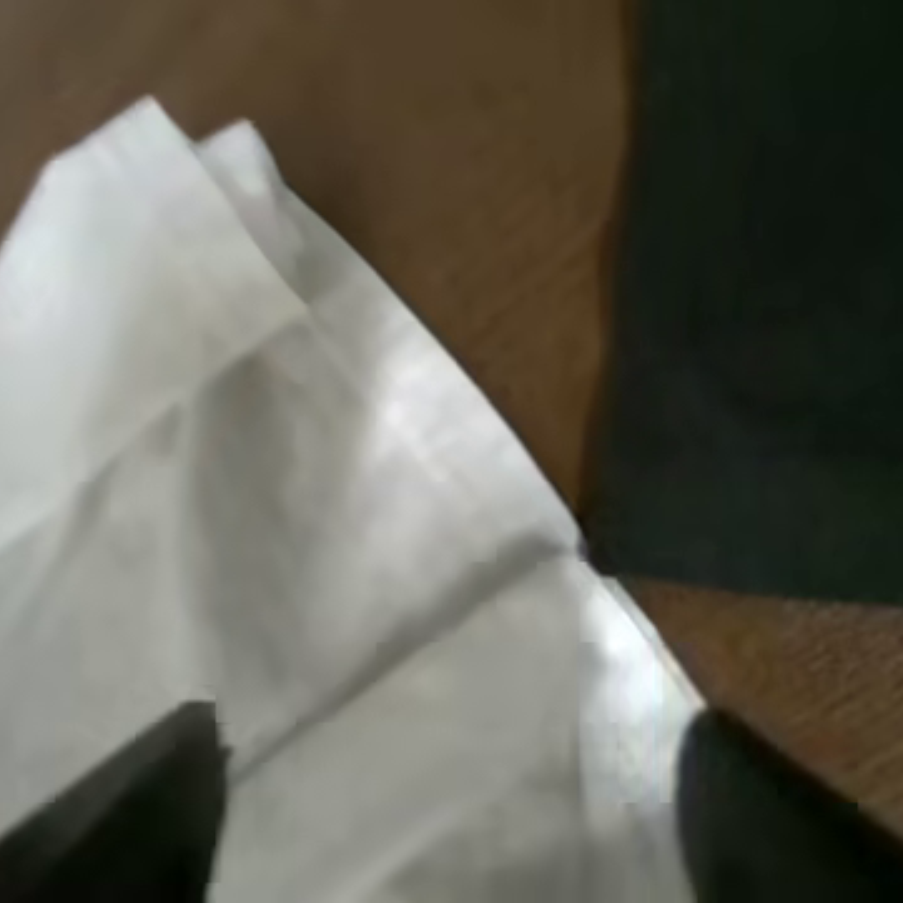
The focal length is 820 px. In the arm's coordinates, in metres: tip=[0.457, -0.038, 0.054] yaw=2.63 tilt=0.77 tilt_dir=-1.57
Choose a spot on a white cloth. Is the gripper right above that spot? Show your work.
White cloth: at (214, 502)
Going straight down, the gripper lands at: (593, 707)
Offset right in the image: about -0.091 m
Offset up in the image: about 0.044 m
Image right, in the arm's axes = (cos(yaw), sin(yaw)) = (cos(2.63), sin(2.63)) = (-0.872, 0.490)
Image up, in the arm's axes = (-sin(yaw), cos(yaw)) = (-0.490, -0.872)
Move = offset right * image right + offset up * image up = -0.091 * (-0.872, 0.490) + 0.044 * (-0.490, -0.872) = (0.058, -0.083) m
New position = tip + move = (0.457, -0.038) + (0.058, -0.083) = (0.515, -0.121) m
Distance to move = sqrt(0.058^2 + (-0.083)^2) = 0.101 m
Lined up (within 0.02 m)? 0.101 >= 0.02, so no
